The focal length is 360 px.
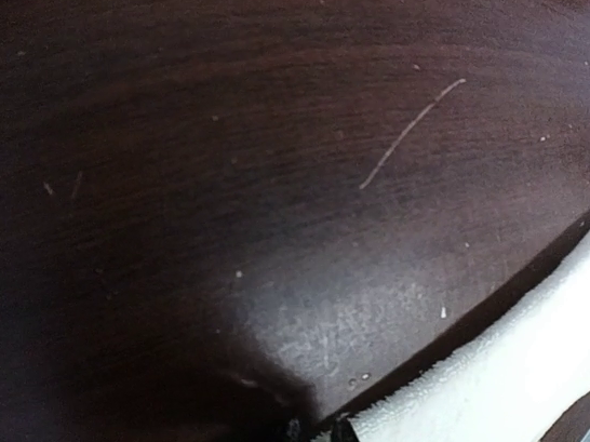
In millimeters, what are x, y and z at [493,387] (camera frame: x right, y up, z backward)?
(83, -69, -125)

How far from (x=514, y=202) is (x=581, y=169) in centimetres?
7.6

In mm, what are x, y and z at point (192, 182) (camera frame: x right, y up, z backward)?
(-21, 8, -73)

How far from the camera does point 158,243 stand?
72 millimetres

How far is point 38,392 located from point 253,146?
75 mm

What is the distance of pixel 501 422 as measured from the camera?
136 millimetres

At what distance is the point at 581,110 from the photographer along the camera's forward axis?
0.146 m

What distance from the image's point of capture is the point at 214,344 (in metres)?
0.079

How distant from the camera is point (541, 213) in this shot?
133 millimetres

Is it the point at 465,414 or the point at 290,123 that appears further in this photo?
the point at 465,414

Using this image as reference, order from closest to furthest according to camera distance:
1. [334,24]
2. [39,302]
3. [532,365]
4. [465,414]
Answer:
[39,302] < [334,24] < [465,414] < [532,365]

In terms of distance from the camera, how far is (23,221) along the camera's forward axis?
59mm

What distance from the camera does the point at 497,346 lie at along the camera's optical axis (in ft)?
0.401

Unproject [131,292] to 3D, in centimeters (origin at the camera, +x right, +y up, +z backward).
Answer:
(-3.4, -1.4, -7.0)

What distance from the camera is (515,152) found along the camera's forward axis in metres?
0.119

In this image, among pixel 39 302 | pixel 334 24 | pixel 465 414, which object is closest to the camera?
pixel 39 302

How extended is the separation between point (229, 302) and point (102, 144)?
44 millimetres

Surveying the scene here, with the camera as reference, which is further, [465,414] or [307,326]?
[465,414]

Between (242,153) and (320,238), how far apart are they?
0.028 m

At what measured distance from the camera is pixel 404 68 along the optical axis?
0.304ft

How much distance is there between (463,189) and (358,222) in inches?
1.66

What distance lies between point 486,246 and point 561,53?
113mm

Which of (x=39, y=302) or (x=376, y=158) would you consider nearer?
(x=39, y=302)
